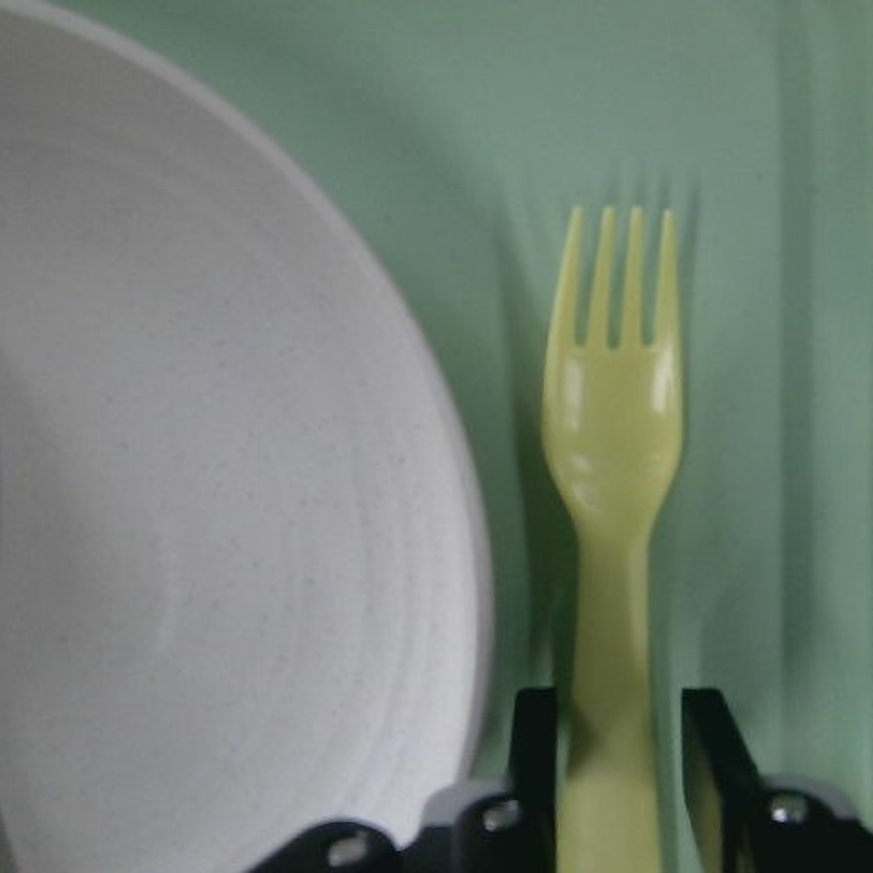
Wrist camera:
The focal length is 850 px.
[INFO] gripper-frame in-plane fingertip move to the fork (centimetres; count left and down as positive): [0, -7]
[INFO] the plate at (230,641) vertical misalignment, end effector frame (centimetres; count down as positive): -2
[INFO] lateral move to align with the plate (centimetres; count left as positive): 8
